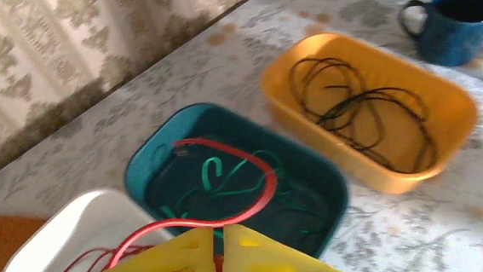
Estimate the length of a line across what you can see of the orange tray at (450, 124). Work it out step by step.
Actual size: about 24.7 cm
Edge pixels: (287, 50), (449, 160)
Apparent size = sqrt((449 - 287)^2 + (160 - 50)^2) = 196 px
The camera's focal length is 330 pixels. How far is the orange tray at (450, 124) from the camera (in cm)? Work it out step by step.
Distance = focal length * actual size / apparent size = 330 * 24.7 / 196 = 41.6 cm
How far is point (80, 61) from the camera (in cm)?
53.8
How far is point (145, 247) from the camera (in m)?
0.400
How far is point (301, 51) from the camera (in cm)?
50.0
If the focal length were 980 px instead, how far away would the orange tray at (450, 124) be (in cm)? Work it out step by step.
Distance = focal length * actual size / apparent size = 980 * 24.7 / 196 = 123.5 cm
